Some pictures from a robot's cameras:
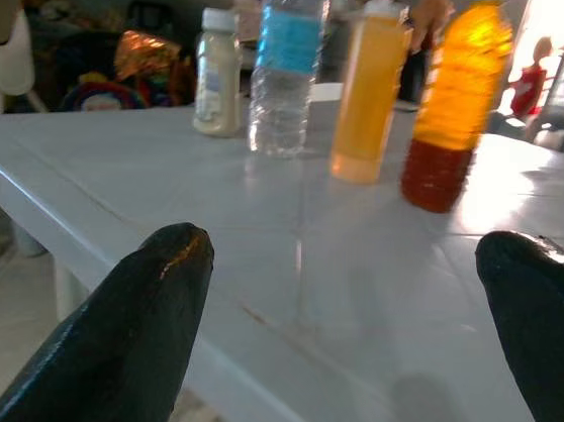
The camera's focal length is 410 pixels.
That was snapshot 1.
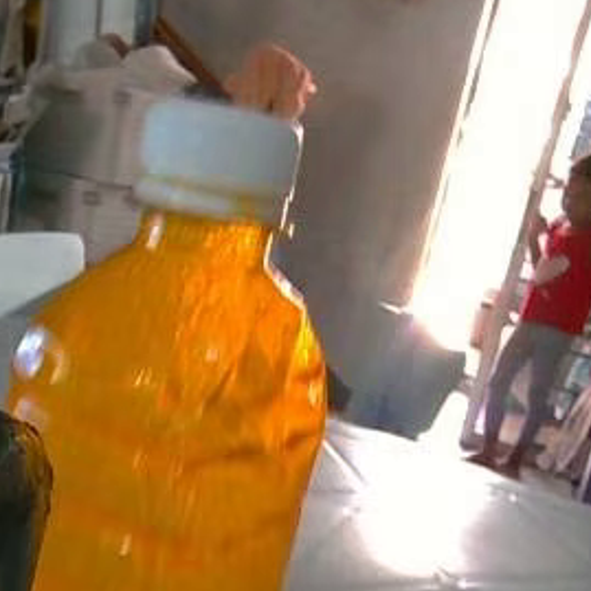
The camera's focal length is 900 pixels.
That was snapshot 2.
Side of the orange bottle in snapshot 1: right.
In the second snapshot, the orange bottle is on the left.
